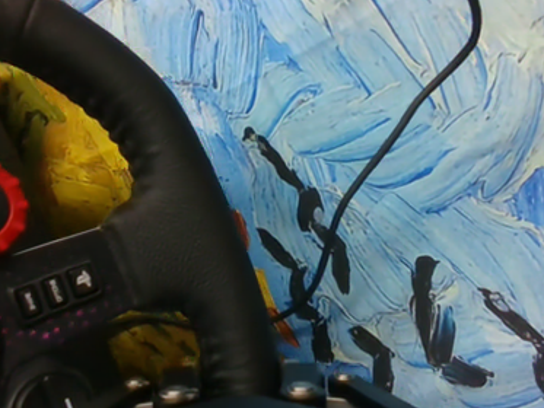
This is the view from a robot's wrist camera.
The depth of the surface at x=435, y=111 is 32.6 cm.
The distance between the lens and the surface at x=76, y=179 is 36.0 cm.
In camera coordinates, the surface at x=314, y=126 has a depth of 33.5 cm.
The distance from the camera to the surface at x=236, y=165 is 34.3 cm.
